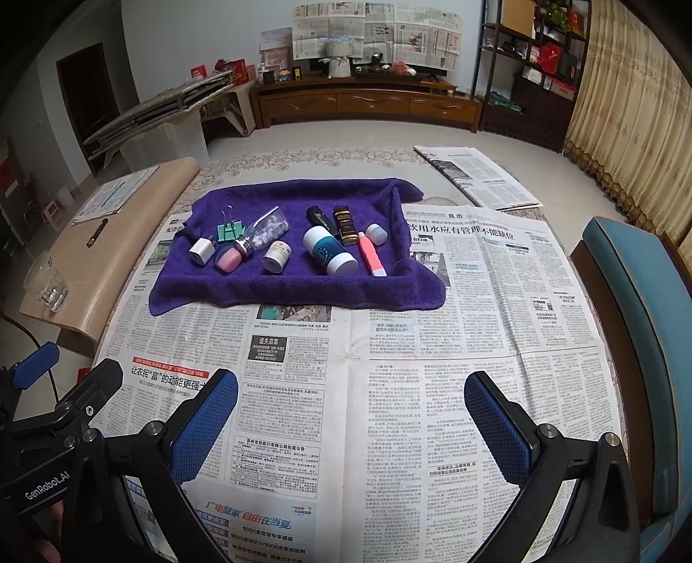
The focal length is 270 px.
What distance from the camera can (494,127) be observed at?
5.700ft

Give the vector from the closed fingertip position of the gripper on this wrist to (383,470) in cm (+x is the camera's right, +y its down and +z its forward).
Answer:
(2.9, 12.3, 7.6)

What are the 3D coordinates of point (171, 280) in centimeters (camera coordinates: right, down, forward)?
(-23.6, -2.0, 29.3)

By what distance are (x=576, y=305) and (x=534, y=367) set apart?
0.16 m

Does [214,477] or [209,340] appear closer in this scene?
[214,477]

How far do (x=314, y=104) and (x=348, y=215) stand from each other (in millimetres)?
1877

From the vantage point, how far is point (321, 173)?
49.2 centimetres

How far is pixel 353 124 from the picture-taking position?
1.74 metres

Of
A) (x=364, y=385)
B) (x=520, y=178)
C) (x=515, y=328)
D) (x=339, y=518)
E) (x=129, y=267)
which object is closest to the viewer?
(x=339, y=518)

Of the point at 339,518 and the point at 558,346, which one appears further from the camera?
the point at 558,346

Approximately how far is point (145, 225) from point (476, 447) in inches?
24.40

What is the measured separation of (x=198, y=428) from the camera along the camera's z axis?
2.62 inches

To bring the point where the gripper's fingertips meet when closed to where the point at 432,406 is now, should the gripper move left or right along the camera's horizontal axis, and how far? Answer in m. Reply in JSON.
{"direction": "right", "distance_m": 0.080}

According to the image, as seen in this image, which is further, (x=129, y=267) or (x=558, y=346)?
(x=129, y=267)

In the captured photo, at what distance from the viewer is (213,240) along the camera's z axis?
1.228 ft

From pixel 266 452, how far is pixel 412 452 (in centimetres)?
13.9

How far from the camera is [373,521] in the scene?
0.17 meters

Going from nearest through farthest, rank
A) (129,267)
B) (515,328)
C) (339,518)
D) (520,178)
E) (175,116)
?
1. (339,518)
2. (515,328)
3. (129,267)
4. (175,116)
5. (520,178)

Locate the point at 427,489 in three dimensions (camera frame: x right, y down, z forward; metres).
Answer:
(0.071, 0.178, 0.191)

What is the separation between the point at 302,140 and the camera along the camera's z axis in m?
1.58

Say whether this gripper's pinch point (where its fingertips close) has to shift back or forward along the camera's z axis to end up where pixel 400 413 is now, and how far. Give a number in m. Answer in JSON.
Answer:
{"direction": "forward", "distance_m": 0.108}

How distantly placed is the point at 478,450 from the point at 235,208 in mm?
489

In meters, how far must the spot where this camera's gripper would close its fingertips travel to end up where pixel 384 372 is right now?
0.14

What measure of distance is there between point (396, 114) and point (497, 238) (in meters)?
1.91

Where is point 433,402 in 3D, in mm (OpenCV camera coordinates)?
(82, 106, 242)

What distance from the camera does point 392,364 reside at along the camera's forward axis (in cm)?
26.8

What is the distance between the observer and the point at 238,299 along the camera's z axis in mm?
305
